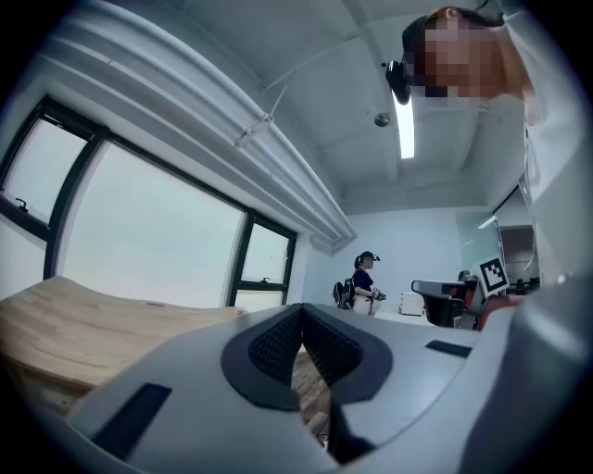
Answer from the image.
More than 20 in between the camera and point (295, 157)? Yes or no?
Yes.
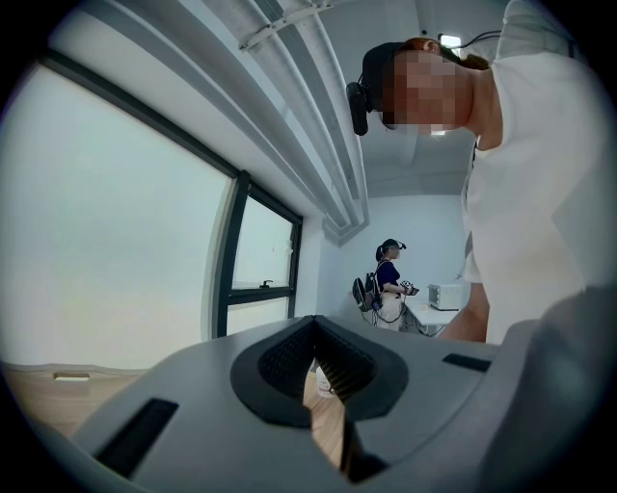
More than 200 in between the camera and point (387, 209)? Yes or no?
No.
